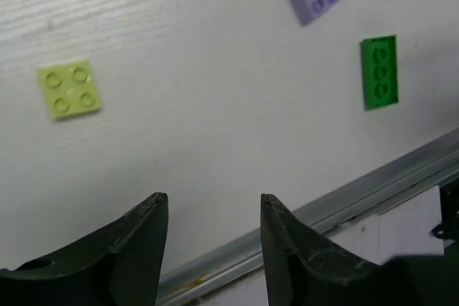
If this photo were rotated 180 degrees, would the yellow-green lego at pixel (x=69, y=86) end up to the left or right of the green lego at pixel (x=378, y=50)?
Right.
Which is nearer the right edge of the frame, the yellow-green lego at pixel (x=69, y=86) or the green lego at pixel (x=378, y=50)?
The green lego.
